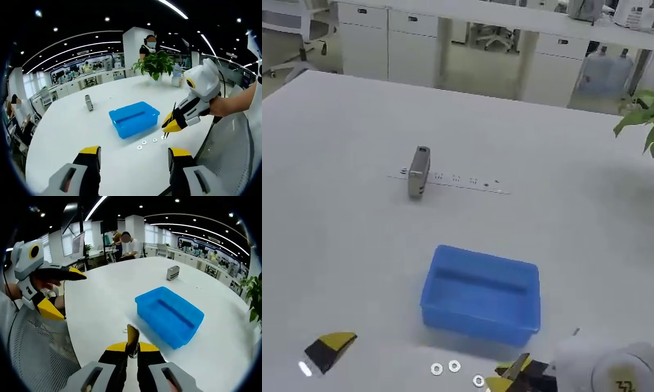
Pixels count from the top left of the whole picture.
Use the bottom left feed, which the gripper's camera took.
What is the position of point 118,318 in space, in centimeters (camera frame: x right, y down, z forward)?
(-4.0, 5.4, 24.2)

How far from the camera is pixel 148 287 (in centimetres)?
37.5

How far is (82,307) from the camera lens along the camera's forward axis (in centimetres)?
27.7

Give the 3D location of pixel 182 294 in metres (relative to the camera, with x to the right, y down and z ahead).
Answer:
(0.226, -0.028, 0.338)

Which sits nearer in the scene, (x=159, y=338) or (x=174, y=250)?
(x=159, y=338)

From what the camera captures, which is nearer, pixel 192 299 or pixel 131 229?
pixel 192 299

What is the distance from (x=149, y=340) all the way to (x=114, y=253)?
2.492 metres

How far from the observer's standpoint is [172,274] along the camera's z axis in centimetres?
40.8

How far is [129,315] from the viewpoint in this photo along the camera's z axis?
0.252 metres

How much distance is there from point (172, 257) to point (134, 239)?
1.501 m

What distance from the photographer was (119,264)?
2.245 ft

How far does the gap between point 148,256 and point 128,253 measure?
131.7 centimetres

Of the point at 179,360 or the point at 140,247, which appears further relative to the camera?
the point at 140,247

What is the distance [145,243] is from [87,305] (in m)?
2.215

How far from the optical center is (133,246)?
1.765 m

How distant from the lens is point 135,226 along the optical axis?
267.3 centimetres

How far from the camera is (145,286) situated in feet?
1.254
